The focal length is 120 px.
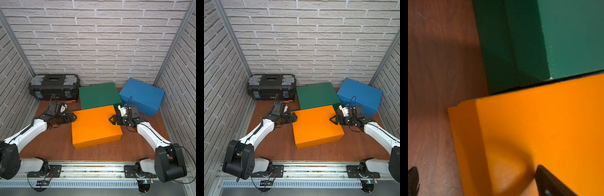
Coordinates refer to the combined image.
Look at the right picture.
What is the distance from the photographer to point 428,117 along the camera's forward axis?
151 mm

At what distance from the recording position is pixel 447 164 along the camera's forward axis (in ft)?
0.53

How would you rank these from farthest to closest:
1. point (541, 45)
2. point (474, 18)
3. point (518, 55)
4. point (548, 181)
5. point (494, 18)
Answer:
point (474, 18)
point (494, 18)
point (518, 55)
point (541, 45)
point (548, 181)

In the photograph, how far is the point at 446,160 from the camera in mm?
162

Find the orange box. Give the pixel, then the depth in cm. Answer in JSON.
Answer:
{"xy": [567, 121], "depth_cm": 13.2}

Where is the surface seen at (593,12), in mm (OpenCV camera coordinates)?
(101, -97, 174)

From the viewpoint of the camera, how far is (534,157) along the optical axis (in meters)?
0.11

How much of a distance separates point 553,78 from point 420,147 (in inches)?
7.14

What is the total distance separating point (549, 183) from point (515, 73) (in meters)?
0.11

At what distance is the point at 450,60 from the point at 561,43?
5.83 inches

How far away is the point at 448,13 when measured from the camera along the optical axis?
0.586 ft

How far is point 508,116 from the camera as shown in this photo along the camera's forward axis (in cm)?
9.6

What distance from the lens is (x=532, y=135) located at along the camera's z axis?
107mm

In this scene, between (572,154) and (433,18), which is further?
(433,18)

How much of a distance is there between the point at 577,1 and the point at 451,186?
278 millimetres

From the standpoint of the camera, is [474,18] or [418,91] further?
[474,18]

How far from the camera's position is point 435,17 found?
16.5 centimetres

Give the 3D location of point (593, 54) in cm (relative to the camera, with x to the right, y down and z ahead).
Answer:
(10.0, -4.8, 17.0)
